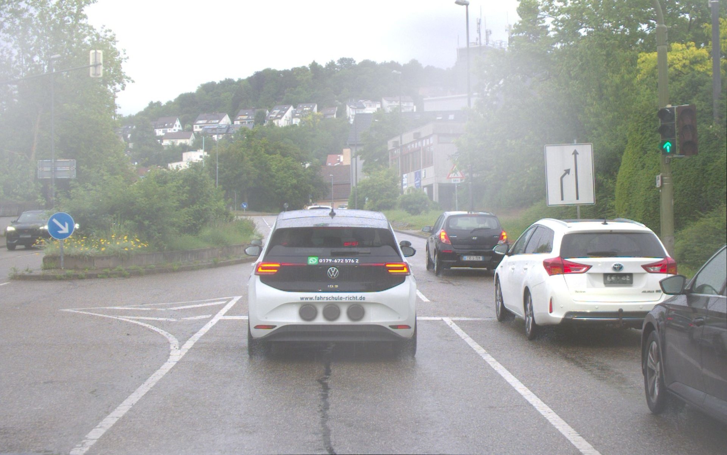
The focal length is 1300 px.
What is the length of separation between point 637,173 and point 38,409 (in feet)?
66.7

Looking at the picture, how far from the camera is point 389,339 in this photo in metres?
12.7

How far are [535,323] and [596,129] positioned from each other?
78.1 ft

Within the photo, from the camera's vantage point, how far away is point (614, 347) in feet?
47.4

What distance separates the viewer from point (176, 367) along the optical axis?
41.9ft

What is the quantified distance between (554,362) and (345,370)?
92.4 inches

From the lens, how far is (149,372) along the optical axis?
12419 mm

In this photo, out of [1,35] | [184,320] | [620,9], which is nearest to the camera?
[184,320]

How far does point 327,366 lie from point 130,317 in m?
6.51

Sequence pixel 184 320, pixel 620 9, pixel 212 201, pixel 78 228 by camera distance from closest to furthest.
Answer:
1. pixel 184 320
2. pixel 78 228
3. pixel 212 201
4. pixel 620 9

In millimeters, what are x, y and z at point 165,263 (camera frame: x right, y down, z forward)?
(-4481, 919, 29744)

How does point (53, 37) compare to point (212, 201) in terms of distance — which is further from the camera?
point (53, 37)

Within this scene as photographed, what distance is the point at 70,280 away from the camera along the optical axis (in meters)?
26.6

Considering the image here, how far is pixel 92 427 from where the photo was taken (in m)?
9.24

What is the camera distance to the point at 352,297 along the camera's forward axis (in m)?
12.6

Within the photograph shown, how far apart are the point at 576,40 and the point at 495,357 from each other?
125 ft

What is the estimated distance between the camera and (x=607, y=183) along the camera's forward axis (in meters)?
33.4

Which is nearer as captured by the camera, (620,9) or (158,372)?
(158,372)

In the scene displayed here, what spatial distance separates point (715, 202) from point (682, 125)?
8.44 ft

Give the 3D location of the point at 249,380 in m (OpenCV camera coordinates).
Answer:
(-1.05, 1.47, 12.24)

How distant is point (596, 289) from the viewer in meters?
14.4

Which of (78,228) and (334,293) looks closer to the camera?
(334,293)

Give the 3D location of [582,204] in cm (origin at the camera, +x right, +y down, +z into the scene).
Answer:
(572, -47, 3359)
